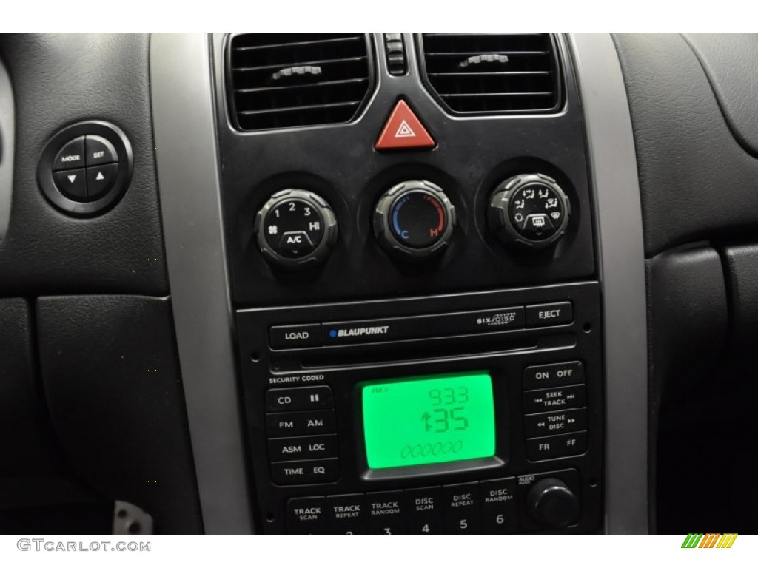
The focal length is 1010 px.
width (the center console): 26 cm
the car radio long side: 19 cm
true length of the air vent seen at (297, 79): 7 cm
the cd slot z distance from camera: 53 cm
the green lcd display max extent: 7 cm
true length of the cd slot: 16 cm
